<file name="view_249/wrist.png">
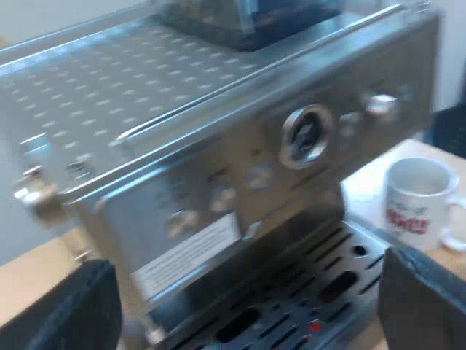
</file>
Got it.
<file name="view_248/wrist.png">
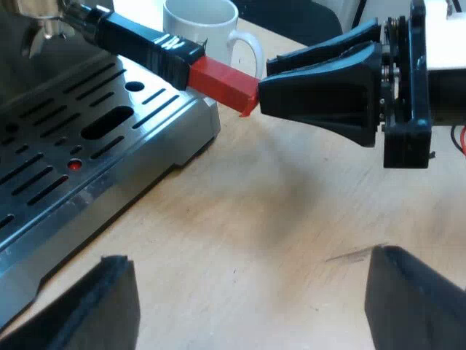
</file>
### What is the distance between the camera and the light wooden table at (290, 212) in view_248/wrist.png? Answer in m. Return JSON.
{"estimate_m": 0.418}

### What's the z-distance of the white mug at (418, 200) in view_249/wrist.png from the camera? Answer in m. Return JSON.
{"estimate_m": 0.515}

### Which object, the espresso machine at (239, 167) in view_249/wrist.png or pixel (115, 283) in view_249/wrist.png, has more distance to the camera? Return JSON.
{"estimate": "espresso machine at (239, 167) in view_249/wrist.png"}

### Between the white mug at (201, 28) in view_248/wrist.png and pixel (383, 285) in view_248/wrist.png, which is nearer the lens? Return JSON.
{"estimate": "pixel (383, 285) in view_248/wrist.png"}

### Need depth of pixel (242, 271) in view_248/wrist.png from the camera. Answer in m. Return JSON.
{"estimate_m": 0.364}

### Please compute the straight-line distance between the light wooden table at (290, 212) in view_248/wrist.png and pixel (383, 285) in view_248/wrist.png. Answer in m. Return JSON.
{"estimate_m": 0.312}

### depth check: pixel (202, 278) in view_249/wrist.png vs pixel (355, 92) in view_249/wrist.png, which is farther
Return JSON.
{"estimate": "pixel (202, 278) in view_249/wrist.png"}

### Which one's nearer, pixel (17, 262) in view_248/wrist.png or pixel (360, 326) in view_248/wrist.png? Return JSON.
{"estimate": "pixel (17, 262) in view_248/wrist.png"}

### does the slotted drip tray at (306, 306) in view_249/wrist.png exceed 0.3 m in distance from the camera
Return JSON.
{"estimate": true}

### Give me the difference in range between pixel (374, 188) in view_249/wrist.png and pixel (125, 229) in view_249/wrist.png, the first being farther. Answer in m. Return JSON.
{"estimate_m": 0.448}

